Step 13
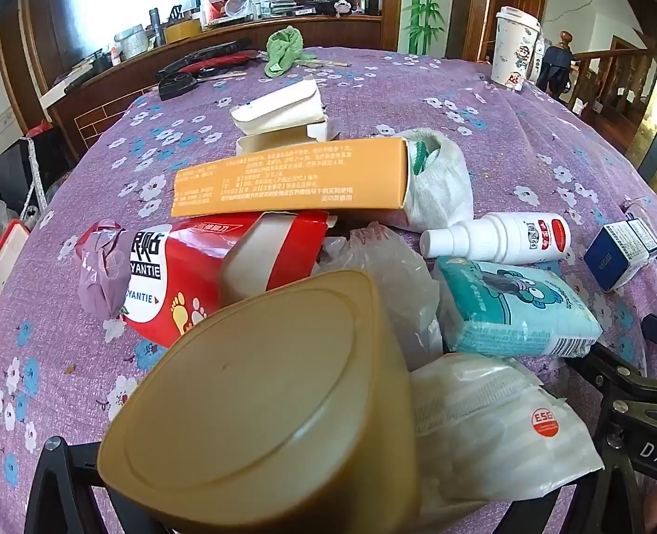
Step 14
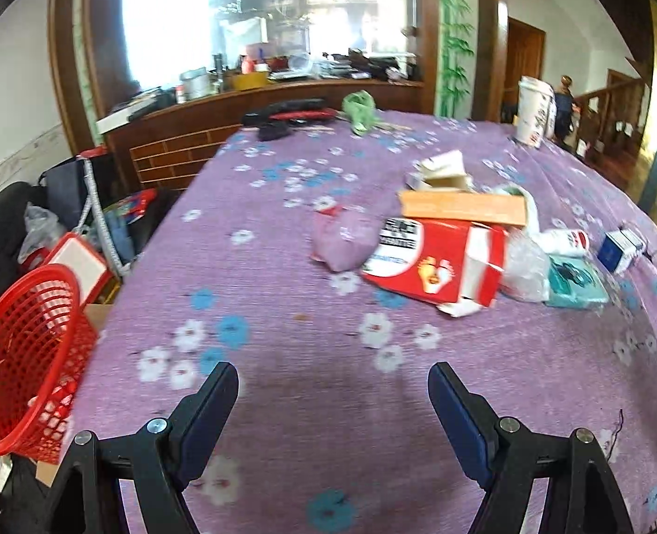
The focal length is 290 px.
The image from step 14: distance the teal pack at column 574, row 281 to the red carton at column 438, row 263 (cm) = 13.3
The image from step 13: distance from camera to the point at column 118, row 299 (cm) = 11.2
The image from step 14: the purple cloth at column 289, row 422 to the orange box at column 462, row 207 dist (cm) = 18.7
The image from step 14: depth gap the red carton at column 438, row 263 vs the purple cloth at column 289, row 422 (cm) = 4.4
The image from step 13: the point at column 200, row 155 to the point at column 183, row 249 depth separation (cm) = 12.5
